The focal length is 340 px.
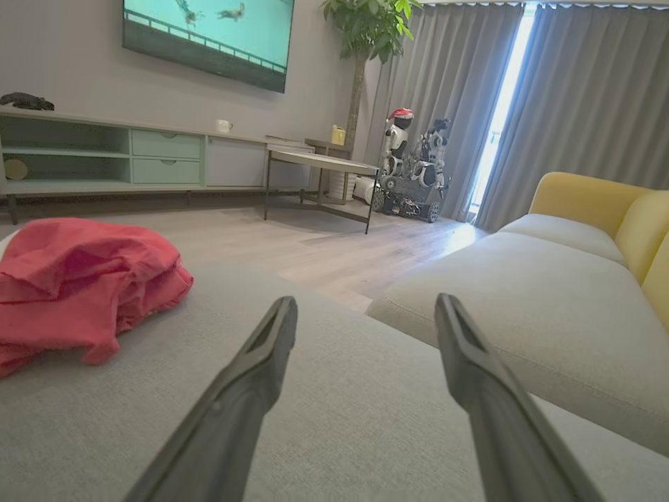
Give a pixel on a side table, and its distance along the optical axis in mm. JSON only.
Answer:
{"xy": [320, 164], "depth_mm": 2223}

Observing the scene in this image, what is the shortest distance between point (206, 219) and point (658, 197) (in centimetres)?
243.3

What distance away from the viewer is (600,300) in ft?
2.35

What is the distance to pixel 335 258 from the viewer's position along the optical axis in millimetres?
1873

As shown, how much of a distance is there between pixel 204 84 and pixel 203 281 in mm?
2405

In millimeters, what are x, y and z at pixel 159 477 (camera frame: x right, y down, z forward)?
(-29, 37, 55)

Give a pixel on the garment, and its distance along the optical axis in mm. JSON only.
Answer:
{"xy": [54, 293], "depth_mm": 304}

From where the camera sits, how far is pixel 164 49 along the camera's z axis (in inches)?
85.45

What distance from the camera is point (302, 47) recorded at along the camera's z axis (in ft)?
10.04

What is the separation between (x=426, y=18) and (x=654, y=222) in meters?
3.35

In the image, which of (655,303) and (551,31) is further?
(551,31)

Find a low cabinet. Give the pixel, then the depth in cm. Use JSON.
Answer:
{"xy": [123, 157], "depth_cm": 193.1}

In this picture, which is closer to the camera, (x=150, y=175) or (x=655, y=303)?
(x=655, y=303)

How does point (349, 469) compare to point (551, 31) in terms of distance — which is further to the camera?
point (551, 31)

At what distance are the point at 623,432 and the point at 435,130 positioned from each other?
11.250 feet

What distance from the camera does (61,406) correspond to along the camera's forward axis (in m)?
0.26

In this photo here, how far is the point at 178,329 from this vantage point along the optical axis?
0.37 metres

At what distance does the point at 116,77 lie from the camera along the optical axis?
207.4 centimetres

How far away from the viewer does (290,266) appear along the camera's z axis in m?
1.65

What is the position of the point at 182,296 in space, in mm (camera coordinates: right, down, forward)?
(-179, 55, 416)
